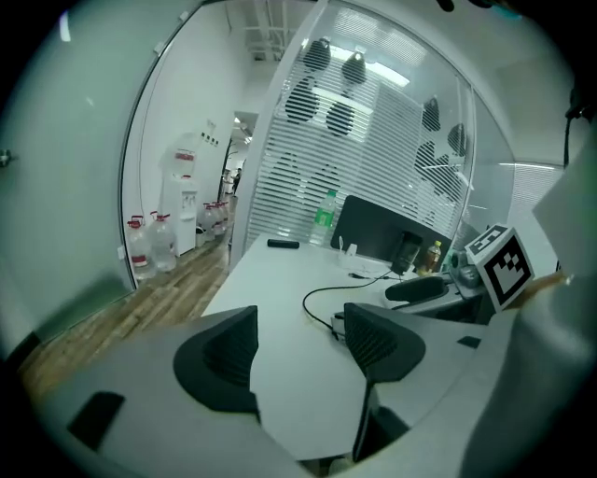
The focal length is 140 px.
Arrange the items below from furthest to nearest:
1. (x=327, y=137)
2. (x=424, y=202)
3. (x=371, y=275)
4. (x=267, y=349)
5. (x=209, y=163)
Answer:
(x=209, y=163) → (x=424, y=202) → (x=327, y=137) → (x=371, y=275) → (x=267, y=349)

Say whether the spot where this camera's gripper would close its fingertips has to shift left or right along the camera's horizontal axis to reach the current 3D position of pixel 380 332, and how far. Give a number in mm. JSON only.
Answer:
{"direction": "right", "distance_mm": 30}

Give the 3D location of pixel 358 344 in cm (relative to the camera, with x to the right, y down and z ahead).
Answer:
(3.5, 6.3, 6.8)

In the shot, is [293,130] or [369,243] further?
[369,243]

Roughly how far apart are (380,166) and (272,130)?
0.496 metres

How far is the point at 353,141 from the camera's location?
1.718 ft

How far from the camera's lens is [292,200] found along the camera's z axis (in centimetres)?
56.9

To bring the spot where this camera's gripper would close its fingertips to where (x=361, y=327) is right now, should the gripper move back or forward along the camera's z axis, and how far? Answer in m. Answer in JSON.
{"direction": "back", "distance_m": 0.042}

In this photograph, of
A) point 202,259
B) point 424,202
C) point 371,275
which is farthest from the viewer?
point 202,259

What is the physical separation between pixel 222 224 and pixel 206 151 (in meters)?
1.117

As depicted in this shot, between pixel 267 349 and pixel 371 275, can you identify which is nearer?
pixel 267 349

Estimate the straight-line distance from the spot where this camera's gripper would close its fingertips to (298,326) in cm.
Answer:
13.1

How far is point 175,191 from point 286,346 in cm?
159.2

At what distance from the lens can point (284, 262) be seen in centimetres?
39.4

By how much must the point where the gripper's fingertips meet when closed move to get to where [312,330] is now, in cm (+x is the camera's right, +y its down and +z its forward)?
(1.5, 9.6, 9.5)

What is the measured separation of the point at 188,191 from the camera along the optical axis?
1196 mm

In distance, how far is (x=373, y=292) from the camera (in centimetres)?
35.8

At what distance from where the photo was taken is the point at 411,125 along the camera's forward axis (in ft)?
1.630

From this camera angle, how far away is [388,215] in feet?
1.800

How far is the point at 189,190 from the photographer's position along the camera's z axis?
47.58 inches

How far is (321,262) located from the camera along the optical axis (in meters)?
0.458

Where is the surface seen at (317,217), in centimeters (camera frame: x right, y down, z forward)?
(6.3, -7.2, 47.1)

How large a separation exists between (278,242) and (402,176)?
671 millimetres

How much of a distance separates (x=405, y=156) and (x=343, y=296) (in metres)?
0.732

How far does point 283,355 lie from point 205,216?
6.876ft

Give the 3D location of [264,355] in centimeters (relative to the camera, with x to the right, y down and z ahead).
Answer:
(-4.4, 14.8, 14.6)

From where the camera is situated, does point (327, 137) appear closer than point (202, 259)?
Yes
